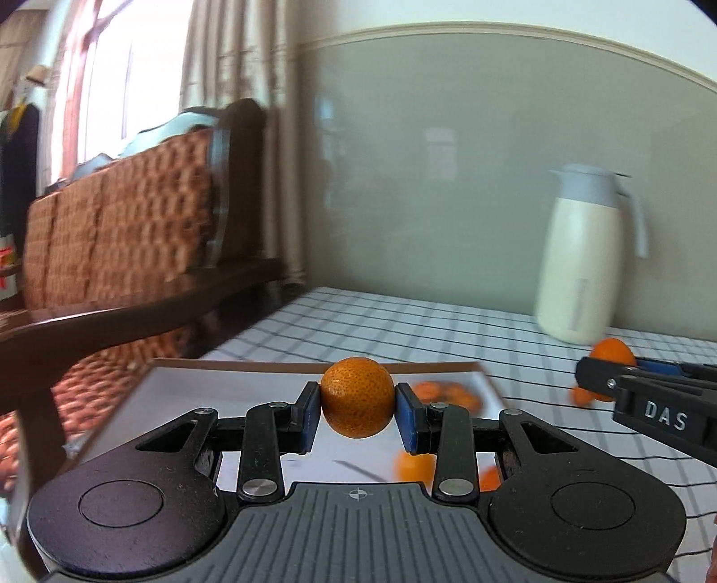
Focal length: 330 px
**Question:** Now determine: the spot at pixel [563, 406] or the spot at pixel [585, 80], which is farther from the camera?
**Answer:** The spot at pixel [585, 80].

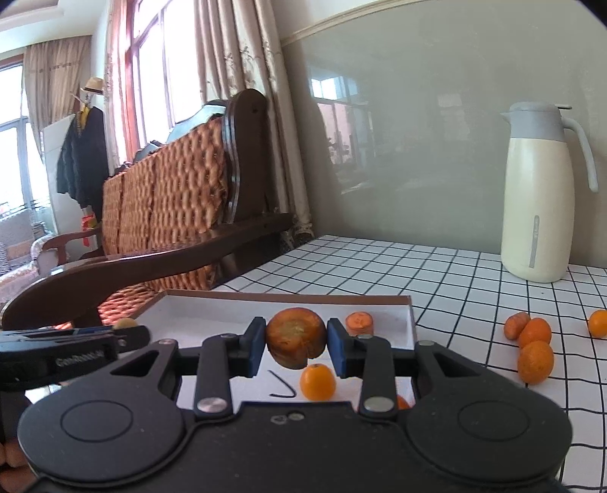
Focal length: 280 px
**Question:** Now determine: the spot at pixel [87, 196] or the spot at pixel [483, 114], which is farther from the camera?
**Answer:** The spot at pixel [87, 196].

